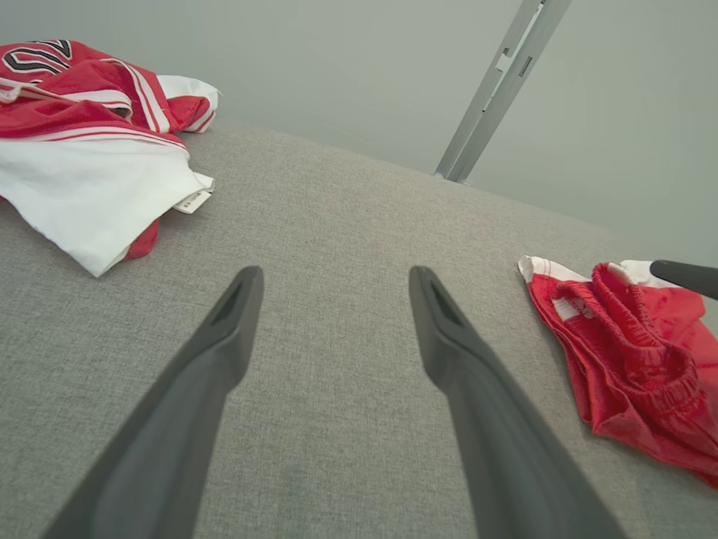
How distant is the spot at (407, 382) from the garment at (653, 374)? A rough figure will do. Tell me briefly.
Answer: Looks like 158mm.
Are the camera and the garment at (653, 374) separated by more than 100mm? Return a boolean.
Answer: True
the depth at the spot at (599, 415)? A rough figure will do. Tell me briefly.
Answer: Close to 236mm.
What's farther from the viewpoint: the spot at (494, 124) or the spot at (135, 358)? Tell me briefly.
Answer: The spot at (494, 124) is the more distant one.
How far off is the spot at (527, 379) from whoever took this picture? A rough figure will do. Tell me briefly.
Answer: I'd estimate 251mm.
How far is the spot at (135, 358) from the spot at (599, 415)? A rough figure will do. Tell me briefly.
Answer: ~270mm
